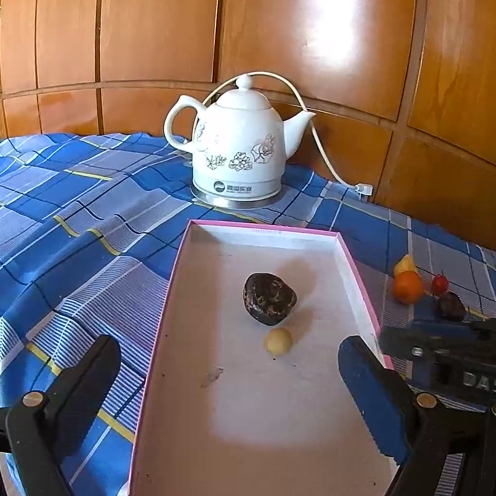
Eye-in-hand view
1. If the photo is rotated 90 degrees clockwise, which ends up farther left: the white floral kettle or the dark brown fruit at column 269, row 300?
the dark brown fruit
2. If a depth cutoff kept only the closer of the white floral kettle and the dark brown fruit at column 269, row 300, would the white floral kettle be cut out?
yes
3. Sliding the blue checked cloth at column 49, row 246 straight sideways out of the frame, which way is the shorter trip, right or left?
left
